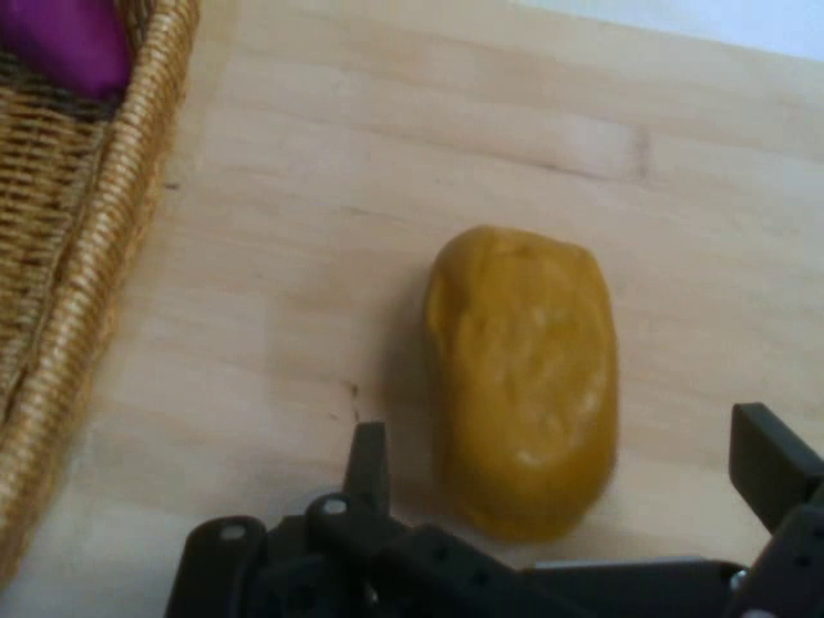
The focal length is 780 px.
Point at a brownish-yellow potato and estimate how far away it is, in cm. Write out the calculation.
Pixel: (519, 316)
Endpoints: (512, 231), (536, 539)
Size in pixels = √((536 − 512)² + (539 − 231)²) = 309 px
Physical size ≈ 8.7 cm
Distance from the camera = focal length × physical size / size in pixels = 780 × 8.7 / 309 = 22.0 cm
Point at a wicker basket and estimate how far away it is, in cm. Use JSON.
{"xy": [81, 161], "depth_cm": 27.0}
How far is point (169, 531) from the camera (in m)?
0.23
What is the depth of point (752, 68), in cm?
30.0
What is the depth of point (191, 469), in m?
0.24
